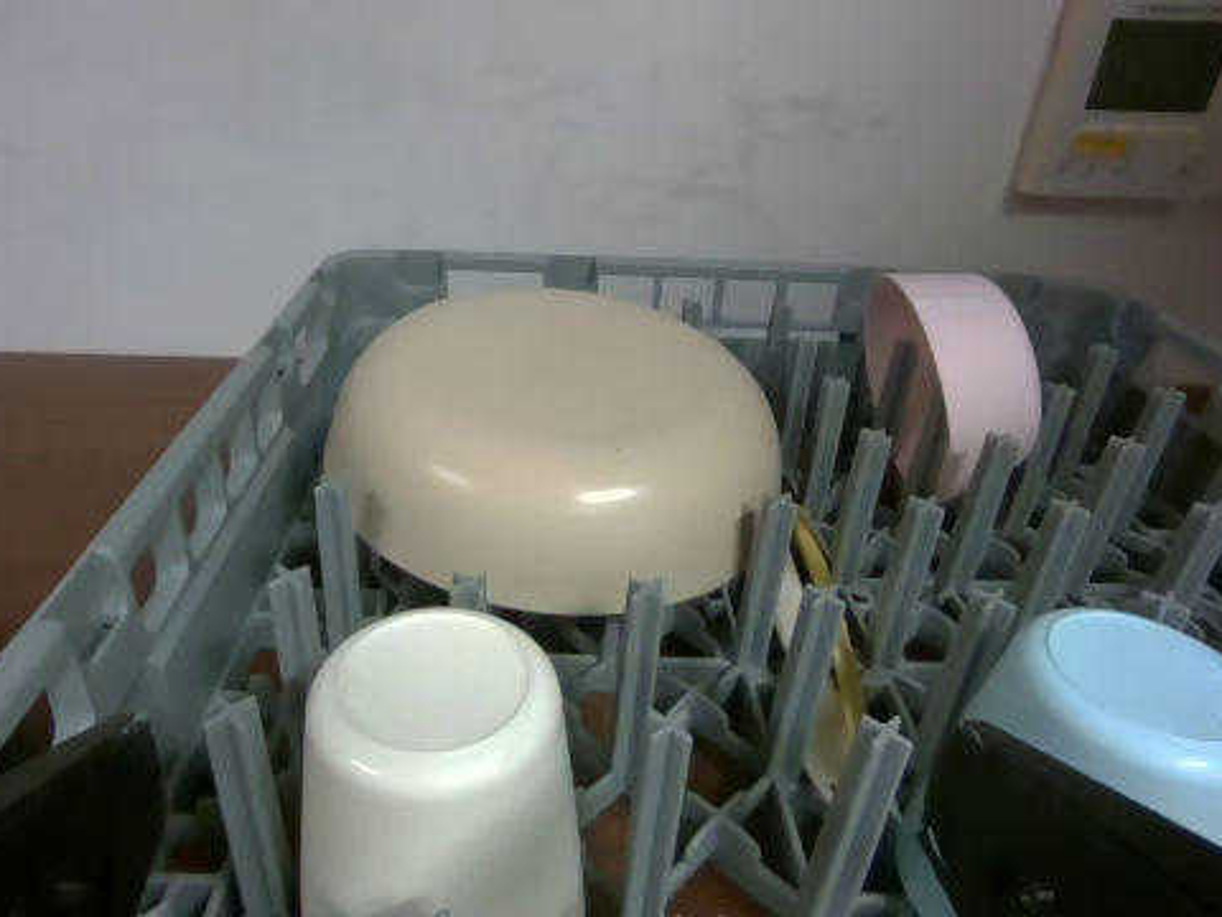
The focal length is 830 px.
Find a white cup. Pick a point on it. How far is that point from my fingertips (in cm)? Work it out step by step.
Where the fingertips would meet: pixel (546, 759), depth ~ 9.5 cm
White cup: pixel (439, 816), depth ~ 16.8 cm
Ahead = object depth - fingertip depth = 16.8 - 9.5 = 7.3 cm
Right of the fingertips ~ -2.2 cm
Down from the fingertips ~ 3.9 cm
Straight-line distance = sqrt(ahead**2 + right**2 + down**2) = sqrt(7.3**2 + (-2.2)**2 + 3.9**2) = 8.6 cm
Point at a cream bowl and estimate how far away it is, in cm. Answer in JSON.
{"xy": [551, 457], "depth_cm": 29.2}
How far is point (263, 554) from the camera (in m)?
0.354
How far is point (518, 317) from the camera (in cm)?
37.3
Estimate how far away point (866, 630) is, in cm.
33.6
